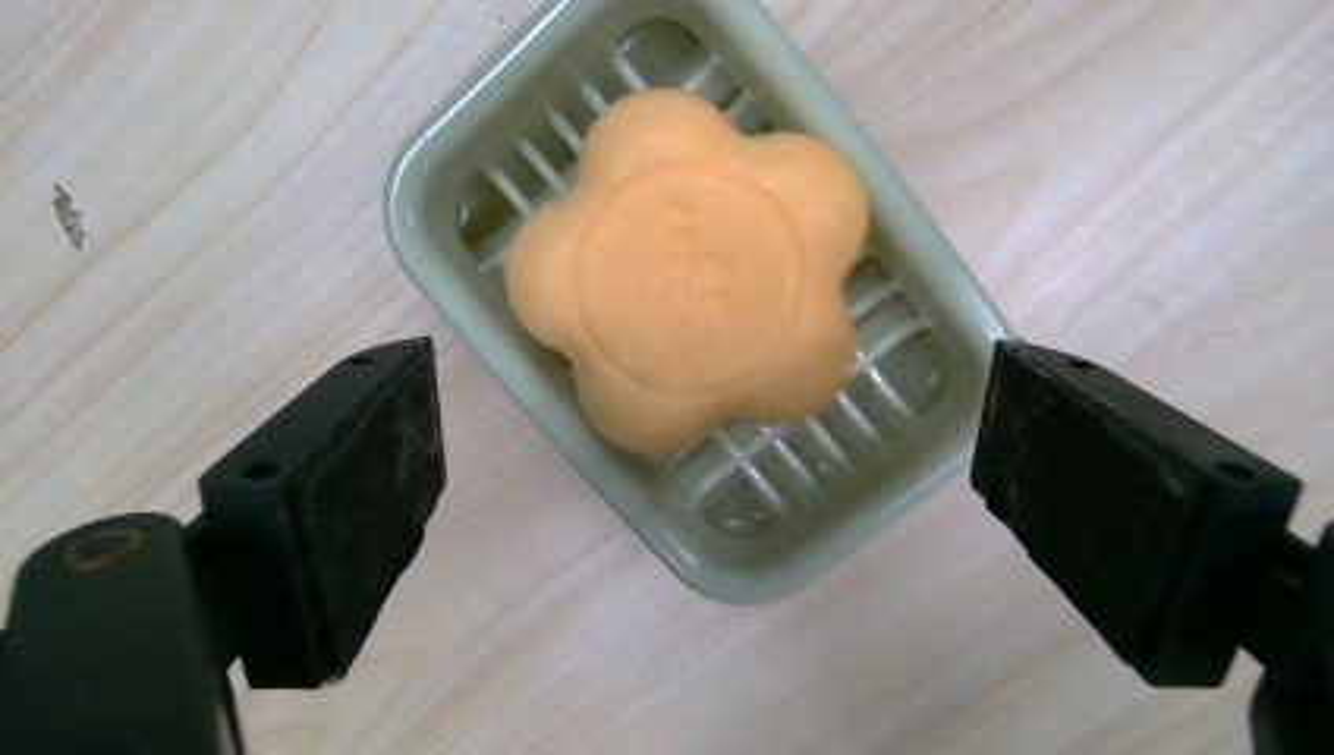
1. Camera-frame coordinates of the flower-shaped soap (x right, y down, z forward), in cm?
0.2, -1.6, 10.1
